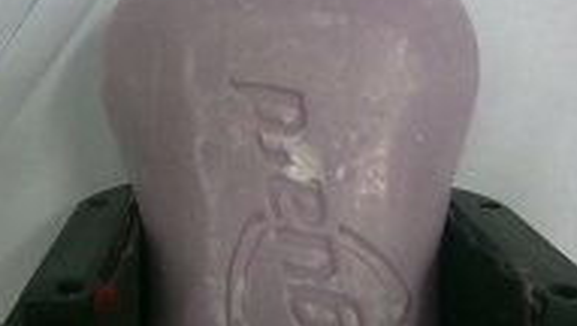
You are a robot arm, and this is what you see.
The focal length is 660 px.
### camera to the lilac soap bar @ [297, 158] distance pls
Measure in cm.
7.6 cm.

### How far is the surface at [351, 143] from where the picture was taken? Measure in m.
0.077 m.

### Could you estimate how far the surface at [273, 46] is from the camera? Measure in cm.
7.7 cm.

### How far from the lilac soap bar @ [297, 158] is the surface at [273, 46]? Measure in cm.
1.3 cm.

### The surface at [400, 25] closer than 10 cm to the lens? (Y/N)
Y.

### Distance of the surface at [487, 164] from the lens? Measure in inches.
4.6 in.

